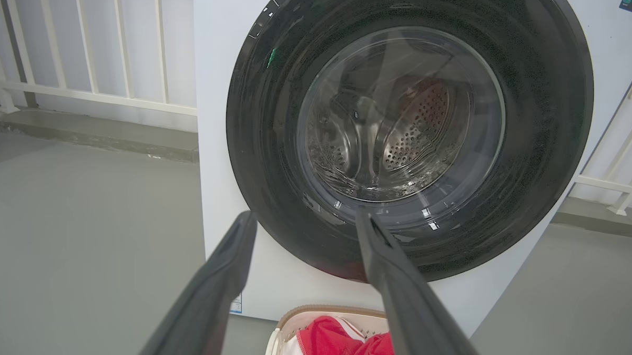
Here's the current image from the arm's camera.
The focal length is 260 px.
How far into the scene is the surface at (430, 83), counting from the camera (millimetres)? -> 340 mm
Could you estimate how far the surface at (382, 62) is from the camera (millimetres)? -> 326 mm
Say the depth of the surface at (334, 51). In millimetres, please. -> 309 mm
